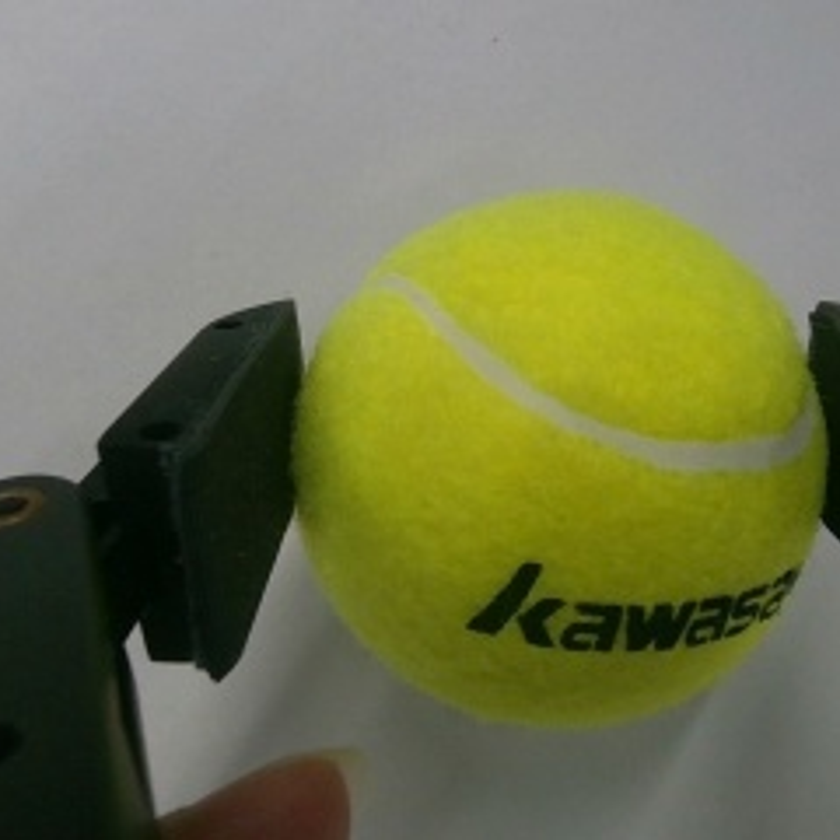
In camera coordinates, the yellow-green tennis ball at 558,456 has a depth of 6.2 centimetres.
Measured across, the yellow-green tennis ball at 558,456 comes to 5.5 centimetres.
